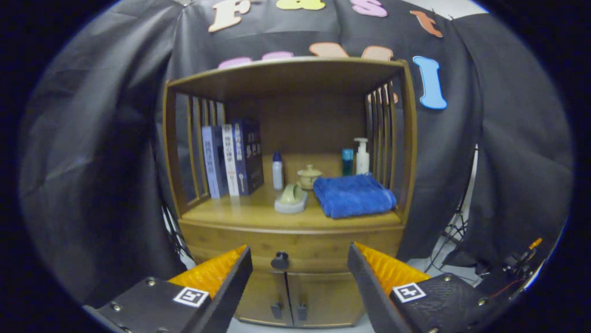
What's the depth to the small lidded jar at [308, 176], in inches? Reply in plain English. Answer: The small lidded jar at [308, 176] appears at a camera distance of 23.0 in.
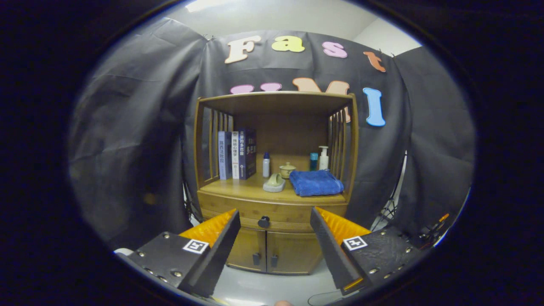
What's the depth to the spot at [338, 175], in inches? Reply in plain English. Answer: The spot at [338, 175] appears at a camera distance of 21.0 in.
